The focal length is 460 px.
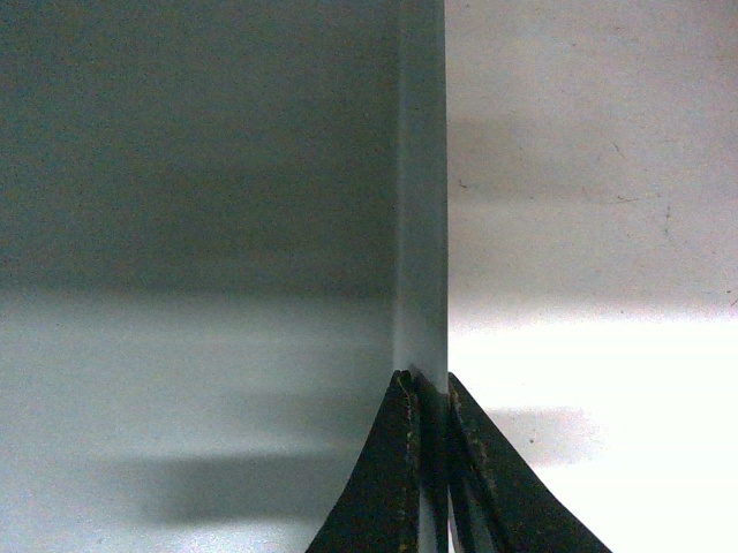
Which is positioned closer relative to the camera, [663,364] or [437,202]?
[437,202]

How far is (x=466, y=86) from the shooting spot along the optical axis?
140 millimetres

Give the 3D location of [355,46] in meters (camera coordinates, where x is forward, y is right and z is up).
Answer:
(0.133, -0.007, 0.069)

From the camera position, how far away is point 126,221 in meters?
0.120

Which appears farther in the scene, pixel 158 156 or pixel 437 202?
pixel 158 156

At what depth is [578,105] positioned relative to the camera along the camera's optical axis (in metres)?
0.151

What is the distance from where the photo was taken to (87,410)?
0.334ft

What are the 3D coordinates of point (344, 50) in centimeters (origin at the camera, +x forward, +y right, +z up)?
(13.3, -1.0, 6.8)

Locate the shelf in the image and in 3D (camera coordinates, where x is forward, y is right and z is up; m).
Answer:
(588, 230), at (0.143, 0.065, 0.017)

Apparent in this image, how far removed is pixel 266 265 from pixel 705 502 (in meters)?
0.129

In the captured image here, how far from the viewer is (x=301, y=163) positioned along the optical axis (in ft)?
0.411

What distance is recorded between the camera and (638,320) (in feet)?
0.441

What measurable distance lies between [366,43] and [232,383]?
0.101 m

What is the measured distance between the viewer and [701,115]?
0.154m

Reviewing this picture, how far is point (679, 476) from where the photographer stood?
12.2 cm

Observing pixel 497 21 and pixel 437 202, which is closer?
pixel 437 202

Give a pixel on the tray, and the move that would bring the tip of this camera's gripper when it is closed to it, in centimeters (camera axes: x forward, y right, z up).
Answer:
(197, 230), offset (1.8, -5.6, 3.7)

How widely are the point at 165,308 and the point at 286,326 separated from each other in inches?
1.21

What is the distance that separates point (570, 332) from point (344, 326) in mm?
67
